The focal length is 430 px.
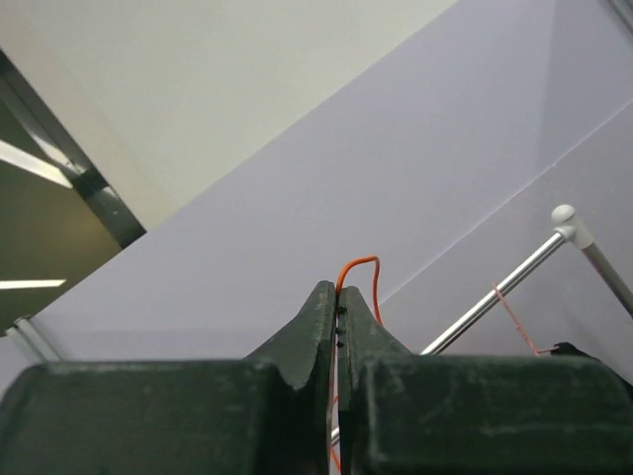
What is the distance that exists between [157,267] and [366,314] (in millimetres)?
695

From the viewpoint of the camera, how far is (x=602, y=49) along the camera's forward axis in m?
0.80

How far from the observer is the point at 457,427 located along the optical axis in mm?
31

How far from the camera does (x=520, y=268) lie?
1.790 ft

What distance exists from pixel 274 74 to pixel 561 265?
77.3 centimetres

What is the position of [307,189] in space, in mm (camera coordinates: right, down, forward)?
(-16, -85, 764)

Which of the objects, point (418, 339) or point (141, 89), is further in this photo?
point (141, 89)

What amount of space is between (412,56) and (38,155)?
1162 millimetres

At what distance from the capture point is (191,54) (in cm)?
107.1

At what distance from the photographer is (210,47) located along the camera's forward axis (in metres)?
1.07

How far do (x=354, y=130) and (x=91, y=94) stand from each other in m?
0.74

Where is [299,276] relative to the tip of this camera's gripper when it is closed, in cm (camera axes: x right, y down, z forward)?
(-3.6, 5.0, 60.6)

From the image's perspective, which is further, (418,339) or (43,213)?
(43,213)

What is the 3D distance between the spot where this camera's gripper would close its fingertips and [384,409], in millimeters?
116

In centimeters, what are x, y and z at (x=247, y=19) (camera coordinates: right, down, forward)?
(-16.7, -53.5, 105.8)

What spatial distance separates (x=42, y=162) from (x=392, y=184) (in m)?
1.12

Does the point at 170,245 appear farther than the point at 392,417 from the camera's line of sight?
Yes

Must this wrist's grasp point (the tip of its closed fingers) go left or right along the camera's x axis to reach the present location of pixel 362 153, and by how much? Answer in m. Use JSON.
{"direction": "right", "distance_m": 0.077}

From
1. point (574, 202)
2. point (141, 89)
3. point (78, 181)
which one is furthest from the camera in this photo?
point (78, 181)

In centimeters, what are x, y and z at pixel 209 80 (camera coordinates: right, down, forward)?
(-26.2, -38.5, 106.6)

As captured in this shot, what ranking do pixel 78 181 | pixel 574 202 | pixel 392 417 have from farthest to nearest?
1. pixel 78 181
2. pixel 574 202
3. pixel 392 417

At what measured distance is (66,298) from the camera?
73.6 centimetres

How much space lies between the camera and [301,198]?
0.76 metres

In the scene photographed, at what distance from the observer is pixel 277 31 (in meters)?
1.05

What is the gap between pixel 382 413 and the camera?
0.03 m

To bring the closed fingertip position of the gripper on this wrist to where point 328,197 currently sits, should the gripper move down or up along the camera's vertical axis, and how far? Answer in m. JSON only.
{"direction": "up", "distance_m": 0.090}

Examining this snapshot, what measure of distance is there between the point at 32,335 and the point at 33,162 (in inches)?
32.63
